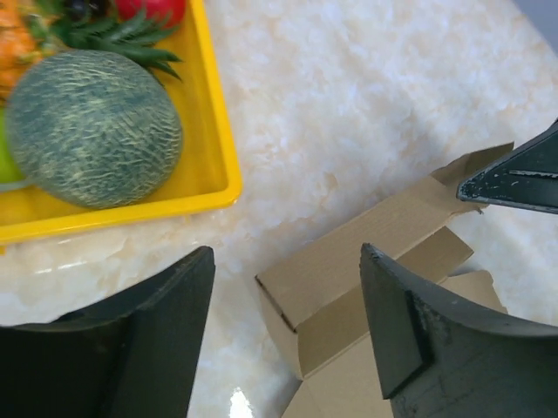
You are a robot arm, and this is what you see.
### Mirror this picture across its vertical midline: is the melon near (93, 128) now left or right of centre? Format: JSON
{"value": "right"}

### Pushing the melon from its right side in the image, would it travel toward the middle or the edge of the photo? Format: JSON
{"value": "the edge"}

